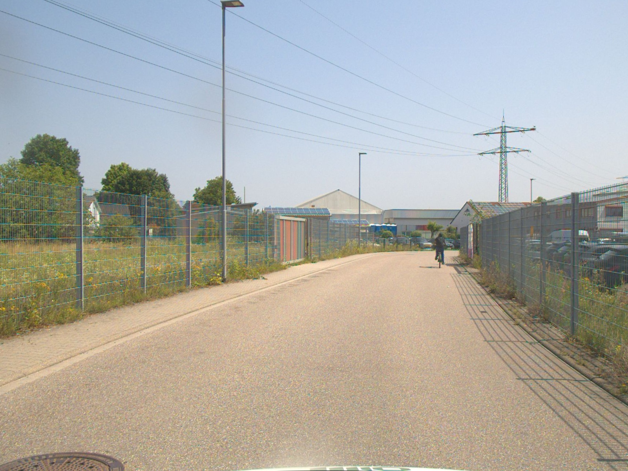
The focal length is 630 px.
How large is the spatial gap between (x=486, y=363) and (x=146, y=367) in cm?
393

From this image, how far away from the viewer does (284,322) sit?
35.1 ft

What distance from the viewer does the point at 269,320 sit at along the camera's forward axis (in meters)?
10.9

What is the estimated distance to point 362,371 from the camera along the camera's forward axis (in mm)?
7073

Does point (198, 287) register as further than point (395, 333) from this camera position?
Yes

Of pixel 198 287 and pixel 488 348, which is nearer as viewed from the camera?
pixel 488 348

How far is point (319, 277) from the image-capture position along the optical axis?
21.3 metres

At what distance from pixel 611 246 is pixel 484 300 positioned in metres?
7.29

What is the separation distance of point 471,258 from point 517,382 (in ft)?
93.1

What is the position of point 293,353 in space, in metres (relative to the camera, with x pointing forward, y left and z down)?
(8.07, 0.26, 1.43)

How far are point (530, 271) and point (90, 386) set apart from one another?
32.1 feet

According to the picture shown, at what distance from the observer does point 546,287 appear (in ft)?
37.8

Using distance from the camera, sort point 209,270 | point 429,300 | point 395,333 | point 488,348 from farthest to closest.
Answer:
1. point 209,270
2. point 429,300
3. point 395,333
4. point 488,348

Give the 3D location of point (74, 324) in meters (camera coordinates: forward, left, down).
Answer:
(9.80, 3.67, 1.30)

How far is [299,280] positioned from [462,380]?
1337cm

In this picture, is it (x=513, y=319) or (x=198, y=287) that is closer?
(x=513, y=319)

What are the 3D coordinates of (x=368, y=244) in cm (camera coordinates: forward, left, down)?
(5438, -471, 73)

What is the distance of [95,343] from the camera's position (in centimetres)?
833

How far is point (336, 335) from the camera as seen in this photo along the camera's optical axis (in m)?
9.46

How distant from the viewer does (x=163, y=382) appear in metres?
6.37

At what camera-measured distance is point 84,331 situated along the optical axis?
9231 mm

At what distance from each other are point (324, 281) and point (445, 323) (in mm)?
8906

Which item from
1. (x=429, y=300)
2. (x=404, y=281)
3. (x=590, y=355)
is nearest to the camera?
(x=590, y=355)
